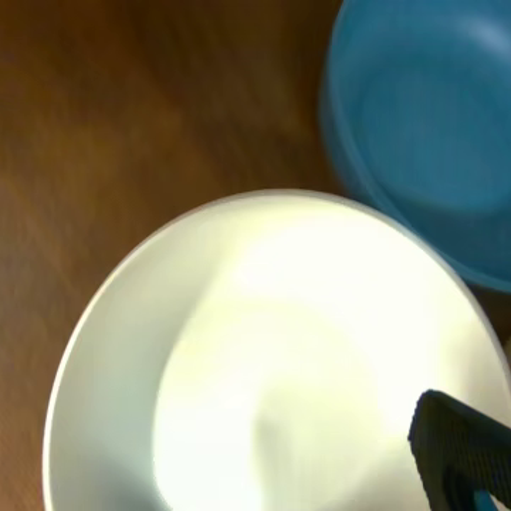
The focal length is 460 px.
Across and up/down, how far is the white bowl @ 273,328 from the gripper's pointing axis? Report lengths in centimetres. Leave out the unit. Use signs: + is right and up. [3.9, -6.5]
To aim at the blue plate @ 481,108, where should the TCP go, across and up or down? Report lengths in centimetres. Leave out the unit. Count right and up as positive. [19.0, 2.7]
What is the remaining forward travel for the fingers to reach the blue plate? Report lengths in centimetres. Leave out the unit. 24.8
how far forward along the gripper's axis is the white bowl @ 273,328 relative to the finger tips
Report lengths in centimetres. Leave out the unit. 12.5
